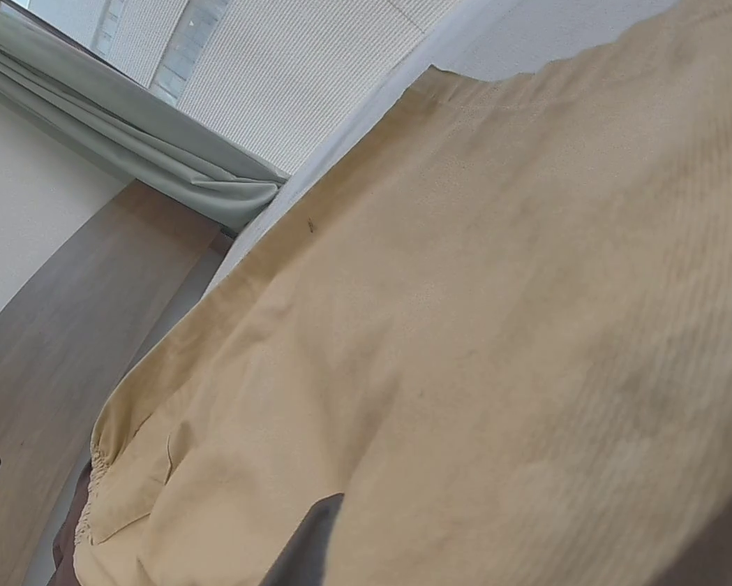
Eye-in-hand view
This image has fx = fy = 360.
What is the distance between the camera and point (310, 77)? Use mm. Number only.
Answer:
1059
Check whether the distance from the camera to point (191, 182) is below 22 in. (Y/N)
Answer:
N
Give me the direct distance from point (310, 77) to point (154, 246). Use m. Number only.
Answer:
0.758
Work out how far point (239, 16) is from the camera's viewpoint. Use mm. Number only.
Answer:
932
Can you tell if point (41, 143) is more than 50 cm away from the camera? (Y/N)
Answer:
Y
